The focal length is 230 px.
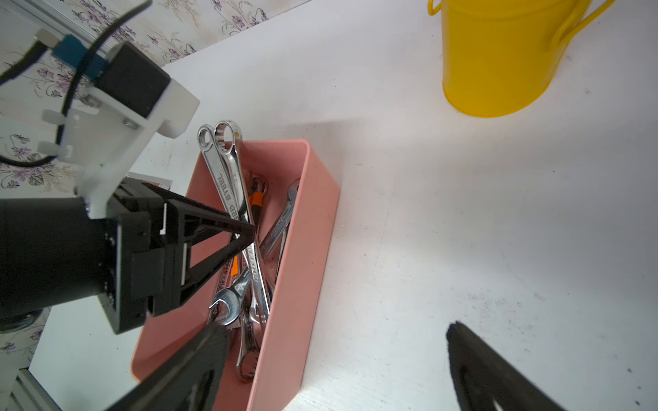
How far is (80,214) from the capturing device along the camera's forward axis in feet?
0.439

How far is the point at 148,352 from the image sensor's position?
0.235 metres

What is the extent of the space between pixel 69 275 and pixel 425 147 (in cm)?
29.0

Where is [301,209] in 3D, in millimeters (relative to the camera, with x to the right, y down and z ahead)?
(-23, 3, 198)

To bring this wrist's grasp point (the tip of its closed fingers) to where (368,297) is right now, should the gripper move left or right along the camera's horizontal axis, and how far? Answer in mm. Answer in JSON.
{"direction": "right", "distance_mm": 39}

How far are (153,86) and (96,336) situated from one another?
49.7 cm

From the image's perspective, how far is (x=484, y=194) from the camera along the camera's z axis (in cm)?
20.7

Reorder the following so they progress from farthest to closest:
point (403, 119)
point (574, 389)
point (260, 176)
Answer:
point (260, 176), point (403, 119), point (574, 389)

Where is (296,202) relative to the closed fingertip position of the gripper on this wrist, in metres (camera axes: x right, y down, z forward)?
(-0.027, -0.053, 0.098)

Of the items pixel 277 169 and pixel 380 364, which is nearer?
pixel 380 364

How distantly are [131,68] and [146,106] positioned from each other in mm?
20

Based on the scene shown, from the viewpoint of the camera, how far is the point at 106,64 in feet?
0.427

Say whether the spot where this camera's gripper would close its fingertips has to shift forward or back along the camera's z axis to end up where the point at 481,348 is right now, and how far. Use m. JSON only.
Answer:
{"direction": "back", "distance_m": 0.021}

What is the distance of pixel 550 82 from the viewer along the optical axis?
0.685 ft

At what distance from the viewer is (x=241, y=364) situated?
244mm

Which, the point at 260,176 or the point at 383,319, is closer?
the point at 383,319

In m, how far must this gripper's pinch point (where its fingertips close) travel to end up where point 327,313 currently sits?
0.156

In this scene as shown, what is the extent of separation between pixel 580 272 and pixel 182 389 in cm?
24.9

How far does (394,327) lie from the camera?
0.692 ft

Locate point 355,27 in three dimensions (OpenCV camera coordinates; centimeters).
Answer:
(4.0, -24.1, 33.5)

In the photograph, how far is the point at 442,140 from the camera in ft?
0.773

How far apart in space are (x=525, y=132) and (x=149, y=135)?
0.980 ft

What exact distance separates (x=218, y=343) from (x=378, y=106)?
27.0cm

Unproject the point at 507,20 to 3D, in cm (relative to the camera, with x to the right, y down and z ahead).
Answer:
(11.2, -10.8, 14.4)

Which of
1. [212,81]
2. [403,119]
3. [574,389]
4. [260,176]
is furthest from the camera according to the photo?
[212,81]

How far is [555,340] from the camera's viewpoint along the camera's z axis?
16.5cm

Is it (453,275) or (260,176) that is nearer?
(453,275)
